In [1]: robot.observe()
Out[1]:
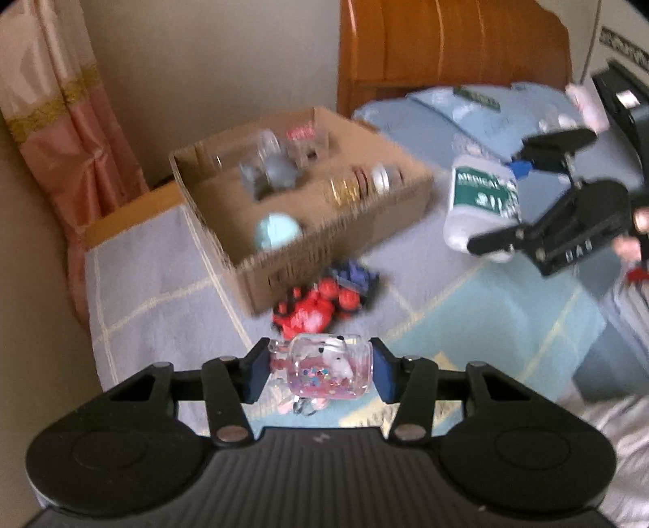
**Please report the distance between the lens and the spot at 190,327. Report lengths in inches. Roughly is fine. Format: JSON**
{"estimate_in": 11}

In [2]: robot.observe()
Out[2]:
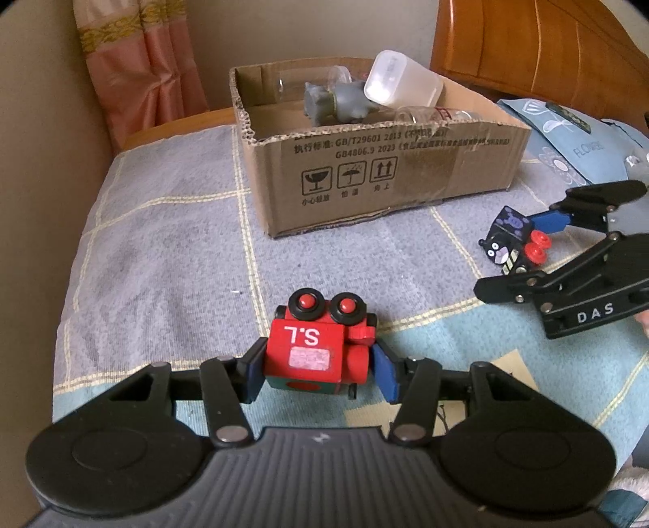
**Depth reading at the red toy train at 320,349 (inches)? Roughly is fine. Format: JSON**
{"estimate_in": 5}

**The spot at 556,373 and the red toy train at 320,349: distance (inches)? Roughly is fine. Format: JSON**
{"estimate_in": 6}

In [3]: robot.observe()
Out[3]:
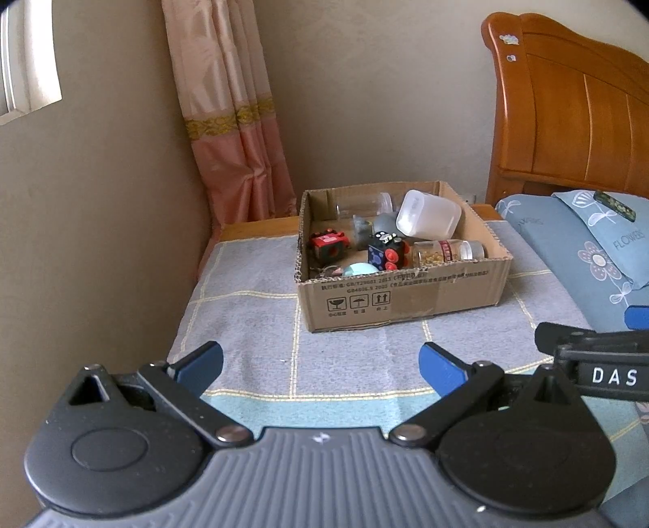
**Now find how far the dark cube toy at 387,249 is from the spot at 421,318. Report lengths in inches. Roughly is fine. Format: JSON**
{"estimate_in": 4}

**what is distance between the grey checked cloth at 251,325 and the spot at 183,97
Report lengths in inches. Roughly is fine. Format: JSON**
{"estimate_in": 23}

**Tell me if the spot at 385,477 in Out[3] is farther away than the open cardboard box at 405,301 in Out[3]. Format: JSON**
{"estimate": false}

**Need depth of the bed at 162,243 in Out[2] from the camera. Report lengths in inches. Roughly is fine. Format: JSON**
{"estimate_in": 8}

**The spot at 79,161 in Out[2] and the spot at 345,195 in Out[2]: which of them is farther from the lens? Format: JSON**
{"estimate": "spot at 79,161 in Out[2]"}

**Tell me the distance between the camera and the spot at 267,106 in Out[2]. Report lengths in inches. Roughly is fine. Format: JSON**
{"estimate_in": 13}

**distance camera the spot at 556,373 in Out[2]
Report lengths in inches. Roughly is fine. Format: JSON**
{"estimate_in": 6}

